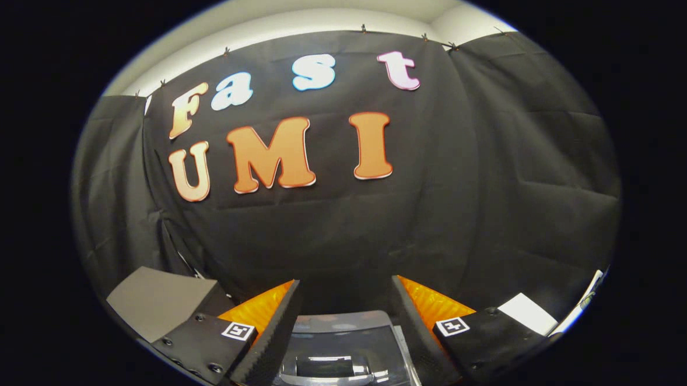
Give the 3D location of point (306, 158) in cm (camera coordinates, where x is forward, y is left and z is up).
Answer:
(77.3, 15.3, 16.7)

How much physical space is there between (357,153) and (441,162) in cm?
39.9

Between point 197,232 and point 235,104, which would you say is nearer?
point 235,104

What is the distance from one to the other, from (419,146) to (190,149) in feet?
3.63

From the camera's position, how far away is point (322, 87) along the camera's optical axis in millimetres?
712

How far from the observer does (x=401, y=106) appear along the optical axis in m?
0.75

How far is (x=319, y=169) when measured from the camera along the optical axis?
787mm

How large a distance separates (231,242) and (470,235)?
1.28 m

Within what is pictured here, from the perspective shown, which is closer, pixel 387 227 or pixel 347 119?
pixel 347 119

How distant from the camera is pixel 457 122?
0.75 m

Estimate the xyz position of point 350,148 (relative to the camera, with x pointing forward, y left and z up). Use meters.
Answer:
(0.777, -0.027, 0.211)

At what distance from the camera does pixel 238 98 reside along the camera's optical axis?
2.276ft

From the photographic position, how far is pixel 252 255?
857 mm

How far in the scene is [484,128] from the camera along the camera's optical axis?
0.70m

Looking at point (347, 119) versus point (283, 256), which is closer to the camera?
point (347, 119)

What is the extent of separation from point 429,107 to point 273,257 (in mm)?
1129

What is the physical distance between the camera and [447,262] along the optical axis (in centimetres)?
88.4

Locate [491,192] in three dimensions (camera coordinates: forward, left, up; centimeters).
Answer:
(72.8, -72.3, 2.2)

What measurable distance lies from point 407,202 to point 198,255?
1.31 meters

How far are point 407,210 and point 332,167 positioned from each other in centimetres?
40.4

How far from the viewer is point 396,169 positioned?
2.632ft
